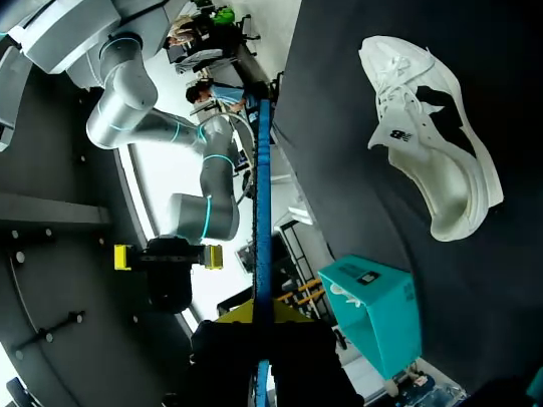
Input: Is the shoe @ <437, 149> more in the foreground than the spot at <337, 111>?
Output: Yep
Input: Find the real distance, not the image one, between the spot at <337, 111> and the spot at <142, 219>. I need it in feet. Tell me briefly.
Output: roughly 10.4 ft
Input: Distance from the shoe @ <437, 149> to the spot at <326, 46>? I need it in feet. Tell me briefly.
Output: roughly 1.1 ft
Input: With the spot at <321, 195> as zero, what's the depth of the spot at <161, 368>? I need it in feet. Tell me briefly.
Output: Approximately 4.7 ft.
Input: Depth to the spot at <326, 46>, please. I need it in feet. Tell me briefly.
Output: Around 1.2 ft.
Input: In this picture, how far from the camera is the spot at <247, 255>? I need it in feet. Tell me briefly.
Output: Roughly 9.3 ft.
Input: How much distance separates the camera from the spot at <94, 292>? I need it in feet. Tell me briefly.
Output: 6.1 ft.
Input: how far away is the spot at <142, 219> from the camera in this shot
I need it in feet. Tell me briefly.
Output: 9.1 ft, roughly.
